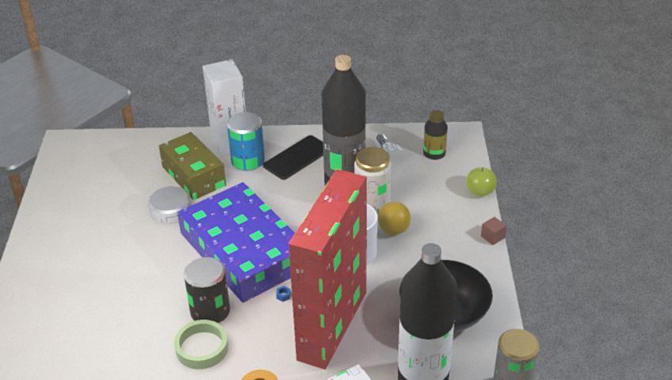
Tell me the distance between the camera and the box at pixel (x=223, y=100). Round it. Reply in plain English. The camera is 7 ft from the box at pixel (x=223, y=100).
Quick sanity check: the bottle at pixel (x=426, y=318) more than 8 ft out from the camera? no
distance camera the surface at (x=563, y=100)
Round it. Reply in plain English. 11 ft or so.
